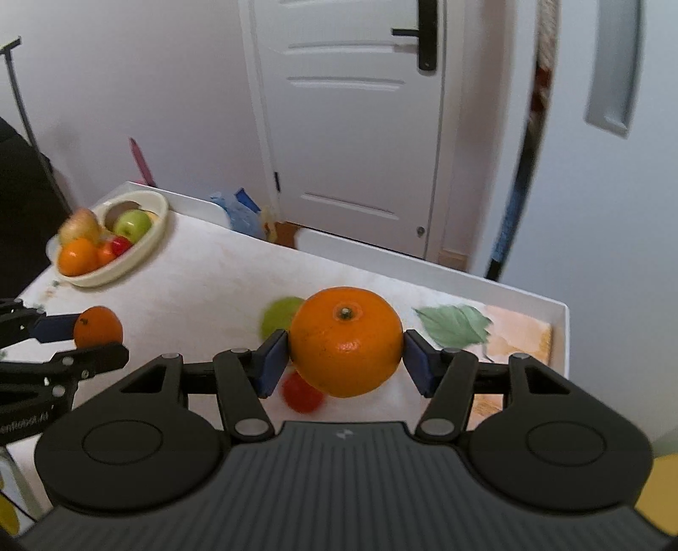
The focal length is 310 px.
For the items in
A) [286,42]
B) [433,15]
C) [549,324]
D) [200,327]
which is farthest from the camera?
[286,42]

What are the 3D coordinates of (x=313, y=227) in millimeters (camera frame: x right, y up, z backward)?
(-150, 169, -1615)

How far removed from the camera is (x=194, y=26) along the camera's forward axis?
82.5 centimetres

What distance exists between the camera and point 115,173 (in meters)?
0.80

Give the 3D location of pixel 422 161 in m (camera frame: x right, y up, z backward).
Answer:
(0.296, 0.368, -1.113)

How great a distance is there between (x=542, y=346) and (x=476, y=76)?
36.24 inches

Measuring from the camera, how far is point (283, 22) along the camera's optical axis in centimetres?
95.8

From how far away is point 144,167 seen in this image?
23.01 inches

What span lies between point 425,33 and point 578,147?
0.85 metres

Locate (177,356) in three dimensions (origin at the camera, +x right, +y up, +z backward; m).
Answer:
(-0.051, -0.030, -0.086)

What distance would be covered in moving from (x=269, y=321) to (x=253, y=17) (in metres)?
1.32

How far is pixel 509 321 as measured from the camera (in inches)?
9.82

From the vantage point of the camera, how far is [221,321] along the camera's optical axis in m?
0.28

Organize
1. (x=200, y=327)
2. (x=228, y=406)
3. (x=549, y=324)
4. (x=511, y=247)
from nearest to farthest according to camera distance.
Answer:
(x=228, y=406) < (x=549, y=324) < (x=200, y=327) < (x=511, y=247)

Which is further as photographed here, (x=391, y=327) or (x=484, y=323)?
(x=484, y=323)

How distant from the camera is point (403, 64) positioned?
903mm

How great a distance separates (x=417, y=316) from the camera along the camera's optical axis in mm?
273

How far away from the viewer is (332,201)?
1.44 metres

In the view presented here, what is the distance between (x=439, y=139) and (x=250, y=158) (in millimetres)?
852

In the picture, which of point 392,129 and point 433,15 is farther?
point 392,129

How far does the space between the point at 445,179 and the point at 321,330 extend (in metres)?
1.11

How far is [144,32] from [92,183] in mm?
521
